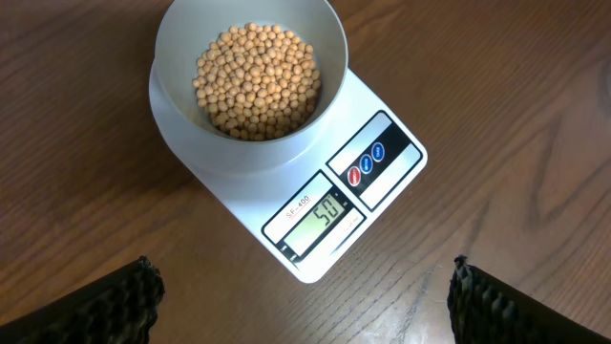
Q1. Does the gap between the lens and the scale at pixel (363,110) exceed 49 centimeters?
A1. no

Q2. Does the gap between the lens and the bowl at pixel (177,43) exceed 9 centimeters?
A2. yes

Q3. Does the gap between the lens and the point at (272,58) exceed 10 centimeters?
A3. yes

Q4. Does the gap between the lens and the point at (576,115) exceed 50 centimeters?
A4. no

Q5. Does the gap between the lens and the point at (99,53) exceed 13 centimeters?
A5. yes

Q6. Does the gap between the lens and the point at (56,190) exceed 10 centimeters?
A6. yes

